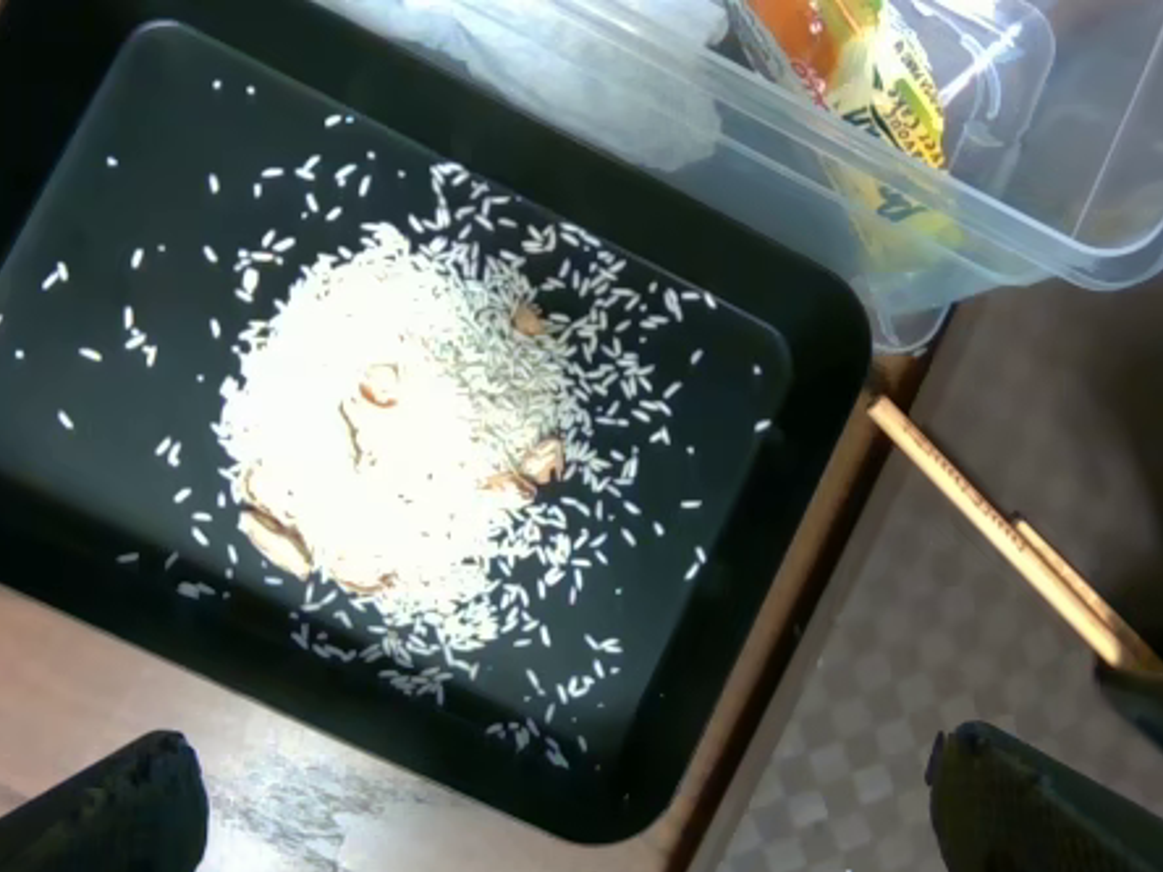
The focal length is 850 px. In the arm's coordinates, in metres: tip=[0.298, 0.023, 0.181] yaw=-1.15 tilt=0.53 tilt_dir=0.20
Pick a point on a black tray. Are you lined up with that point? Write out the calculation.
Black tray: pixel (35, 498)
Spot straight below the gripper: (485, 606)
Gap right in the image ≈ -0.143 m
Gap up in the image ≈ 0.033 m
Image right, in the arm's axes = (cos(yaw), sin(yaw)) = (cos(-1.15), sin(-1.15)) = (0.408, -0.913)
Image up, in the arm's axes = (-sin(yaw), cos(yaw)) = (0.913, 0.408)
Move = gap right × image right + gap up × image up = -0.143 × (0.408, -0.913) + 0.033 × (0.913, 0.408) = (-0.028, 0.144) m
Target = tip + move = (0.298, 0.023) + (-0.028, 0.144) = (0.270, 0.167) m
Length of the move = √((-0.028)² + 0.144²) = 0.147 m
Lined up (within 0.02 m)? 0.147 ≥ 0.02, so no
